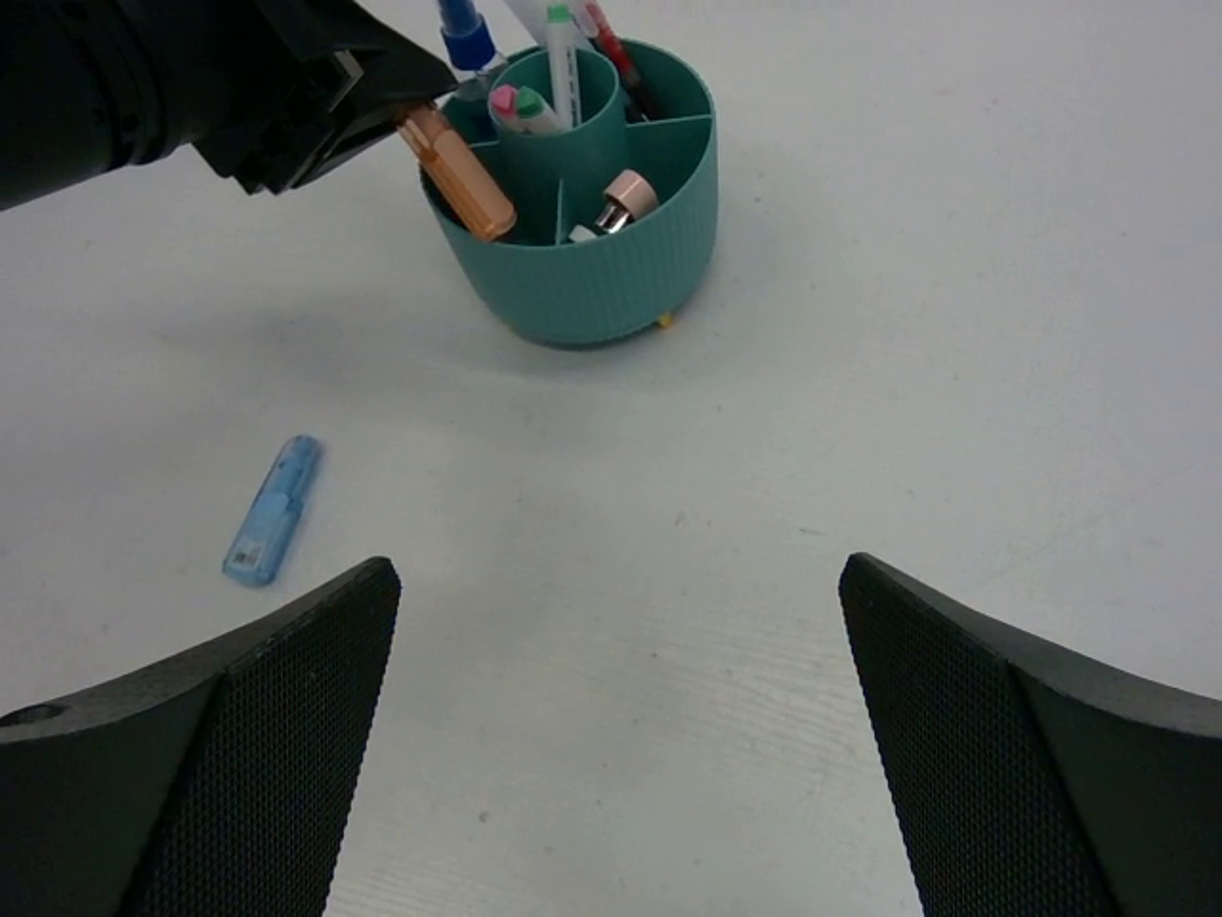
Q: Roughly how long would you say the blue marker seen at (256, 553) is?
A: 85 millimeters.
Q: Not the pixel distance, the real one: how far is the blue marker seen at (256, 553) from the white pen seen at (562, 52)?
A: 285 millimeters.
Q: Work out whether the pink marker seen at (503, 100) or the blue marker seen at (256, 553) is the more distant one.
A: The blue marker.
